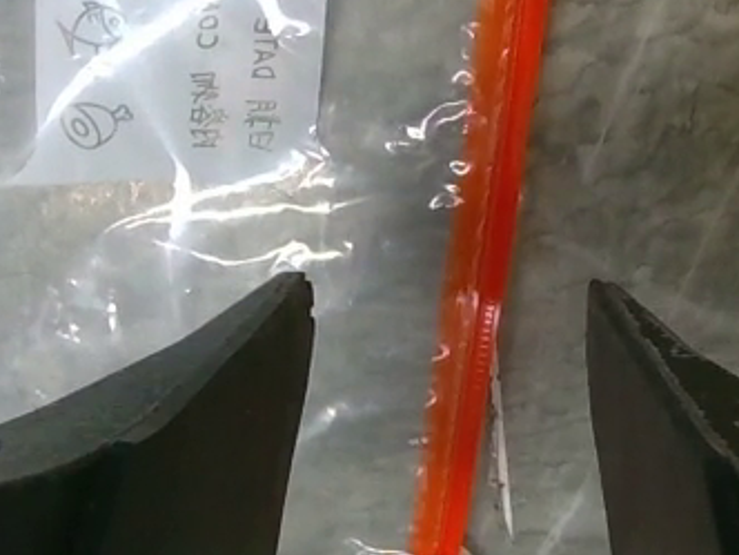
**Question:** Point (648,248) — depth? Round it.
**Answer:** The depth of point (648,248) is 18 centimetres.

**Question:** how far away is point (170,212) from the camera in this shot
Round it.
**Answer:** The camera's distance to point (170,212) comes out to 19 centimetres.

**Question:** What distance separates point (72,52) from point (648,248)? Round it.
**Answer:** Straight-line distance, point (72,52) to point (648,248): 12 centimetres.

**Question:** What's the distance from my viewpoint to point (673,12)? Round it.
**Answer:** The depth of point (673,12) is 16 centimetres.

**Question:** Can you tell how far point (72,52) is from the camera? Round it.
**Answer:** The z-distance from the camera to point (72,52) is 17 centimetres.

**Question:** Measure the straight-line distance from point (323,201) to point (513,235). Round it.
**Answer:** Point (513,235) lies at a distance from point (323,201) of about 4 centimetres.

**Question:** What's the straight distance from point (673,12) over to point (548,293)? Round it.
**Answer:** Measured point to point, point (673,12) and point (548,293) are 6 centimetres apart.

